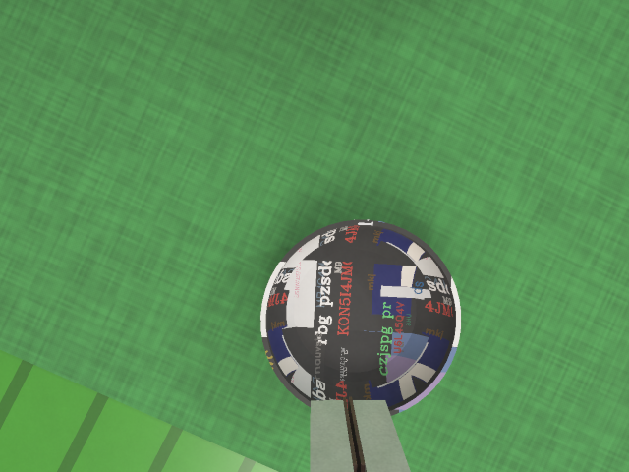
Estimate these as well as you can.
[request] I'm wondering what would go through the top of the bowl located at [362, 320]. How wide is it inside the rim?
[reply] 0.111 m.
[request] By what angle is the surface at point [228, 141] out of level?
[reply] 0 degrees.
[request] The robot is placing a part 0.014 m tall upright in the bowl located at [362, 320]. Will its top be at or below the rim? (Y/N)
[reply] Y.
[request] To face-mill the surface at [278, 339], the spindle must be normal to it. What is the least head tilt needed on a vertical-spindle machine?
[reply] 60 degrees.
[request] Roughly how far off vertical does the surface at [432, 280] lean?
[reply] 31 degrees.
